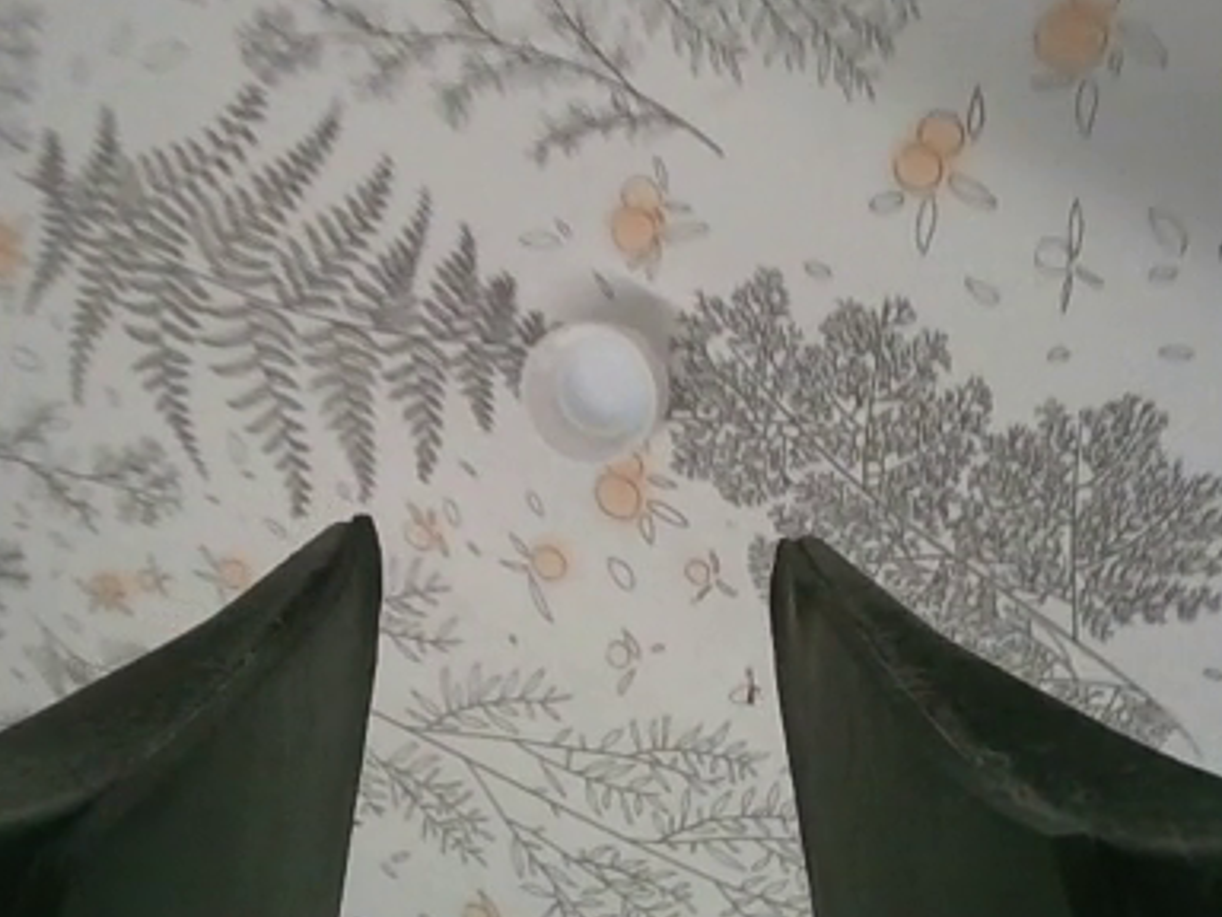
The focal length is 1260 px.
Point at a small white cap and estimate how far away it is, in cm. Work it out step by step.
Pixel: (593, 383)
Edge pixels: (523, 391), (666, 391)
Size in pixels = 666 - 523 = 143 px
Physical size ≈ 3.3 cm
Depth = focal length * physical size / size in pixels = 1260 * 3.3 / 143 = 29.1 cm
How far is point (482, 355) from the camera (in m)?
0.29
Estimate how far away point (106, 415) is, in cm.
33.1
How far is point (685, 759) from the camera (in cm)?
28.8
